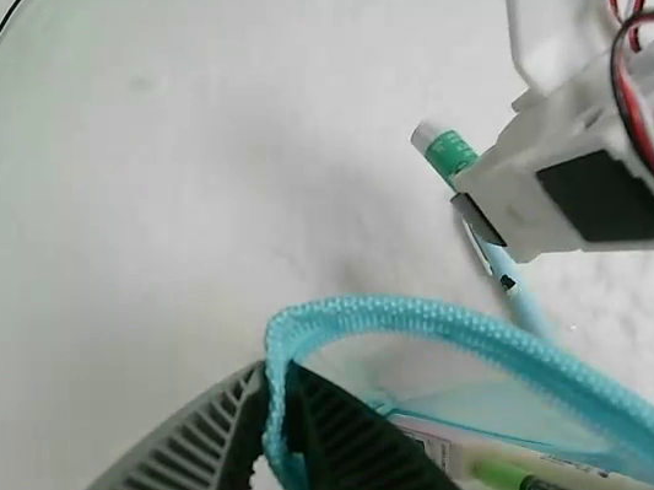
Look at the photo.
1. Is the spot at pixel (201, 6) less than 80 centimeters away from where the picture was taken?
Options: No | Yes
Yes
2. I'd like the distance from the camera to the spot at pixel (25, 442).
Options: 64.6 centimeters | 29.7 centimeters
29.7 centimeters
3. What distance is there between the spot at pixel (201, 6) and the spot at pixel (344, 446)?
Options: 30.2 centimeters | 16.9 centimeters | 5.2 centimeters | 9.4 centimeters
30.2 centimeters
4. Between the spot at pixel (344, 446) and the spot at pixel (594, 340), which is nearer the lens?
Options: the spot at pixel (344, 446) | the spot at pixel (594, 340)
the spot at pixel (344, 446)
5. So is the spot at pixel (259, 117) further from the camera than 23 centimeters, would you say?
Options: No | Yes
Yes
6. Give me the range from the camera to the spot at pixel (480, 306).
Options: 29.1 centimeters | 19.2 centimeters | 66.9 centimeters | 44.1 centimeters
29.1 centimeters
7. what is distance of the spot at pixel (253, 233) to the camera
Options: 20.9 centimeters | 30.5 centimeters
30.5 centimeters
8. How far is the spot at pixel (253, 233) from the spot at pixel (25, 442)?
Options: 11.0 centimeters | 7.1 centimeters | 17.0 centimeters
17.0 centimeters
